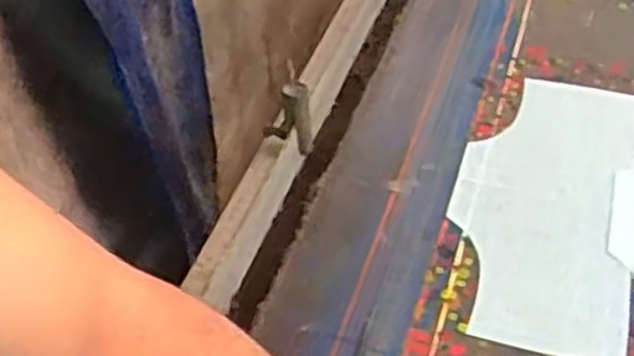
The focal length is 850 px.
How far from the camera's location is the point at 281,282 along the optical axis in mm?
618

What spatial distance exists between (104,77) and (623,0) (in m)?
0.615

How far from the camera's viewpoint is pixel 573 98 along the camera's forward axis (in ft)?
2.508

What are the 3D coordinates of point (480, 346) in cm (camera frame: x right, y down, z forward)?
(10.9, 11.3, 56.0)

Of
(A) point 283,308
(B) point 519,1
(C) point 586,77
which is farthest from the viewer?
(B) point 519,1

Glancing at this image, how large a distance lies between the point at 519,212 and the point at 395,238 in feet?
0.327

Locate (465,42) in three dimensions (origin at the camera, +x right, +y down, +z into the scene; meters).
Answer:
(0.141, -0.128, 0.796)

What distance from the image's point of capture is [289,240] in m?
0.654

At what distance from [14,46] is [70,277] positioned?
75.1cm

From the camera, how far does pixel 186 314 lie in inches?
15.10

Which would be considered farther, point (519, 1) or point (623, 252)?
point (519, 1)

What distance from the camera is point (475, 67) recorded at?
78.2 centimetres

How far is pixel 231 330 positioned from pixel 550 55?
0.517 metres

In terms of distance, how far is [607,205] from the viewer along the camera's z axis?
654 mm

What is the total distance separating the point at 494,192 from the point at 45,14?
0.599m

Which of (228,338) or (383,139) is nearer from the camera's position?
(228,338)

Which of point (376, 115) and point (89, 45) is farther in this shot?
point (89, 45)

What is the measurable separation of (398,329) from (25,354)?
0.957 ft

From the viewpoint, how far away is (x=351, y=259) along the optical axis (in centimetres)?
62.5

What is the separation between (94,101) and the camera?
3.628 ft

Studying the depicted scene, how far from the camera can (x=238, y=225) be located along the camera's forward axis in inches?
25.46

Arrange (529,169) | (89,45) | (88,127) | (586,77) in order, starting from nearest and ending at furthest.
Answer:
1. (529,169)
2. (586,77)
3. (89,45)
4. (88,127)

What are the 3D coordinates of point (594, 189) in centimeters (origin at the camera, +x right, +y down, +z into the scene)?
(22.2, 0.9, 66.7)
